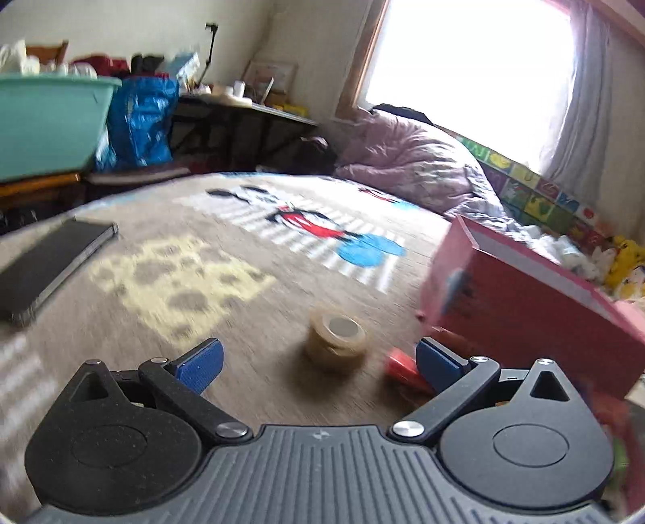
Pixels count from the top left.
the dark desk located at <242, 125> further from lens than the tape roll located at <338, 337>
yes
From where this photo was taken, how far away is the point at <108, 121> in cm?
75.6
What distance is the bundled quilt located at <415, 161> from the camera at in cm?
117.2
What's the camera depth reading for the point at <395, 90> in cm?
157.0
Distance of the red packet located at <401, 369> from the lens in cm?
19.4
what is distance of the pink box located at <524, 298> to the camera
Use cm.
20.1
How far back from the lens is the blue bag located at <141, 121> in cm?
81.9
Between the point at <260, 67> and the point at <157, 199>, what's closest to the camera?
point at <157, 199>
